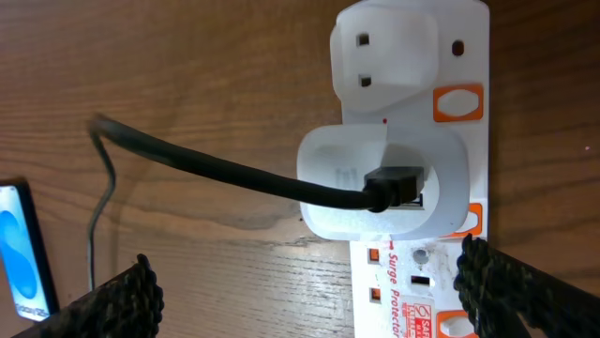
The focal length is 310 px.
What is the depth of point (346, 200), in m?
0.075
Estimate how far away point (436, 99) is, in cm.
13.4
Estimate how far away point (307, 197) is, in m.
0.072
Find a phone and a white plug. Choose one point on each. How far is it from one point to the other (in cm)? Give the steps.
Phone: pixel (22, 244), depth ~ 32.4 cm
White plug: pixel (384, 37), depth ~ 13.5 cm
Gap across the image ~ 36.4 cm
Depth gap = 32.4 - 13.5 = 18.9 cm
Distance = sqrt(gap across the image**2 + depth gap**2) = sqrt(36.4**2 + 18.9**2) = 41.0 cm
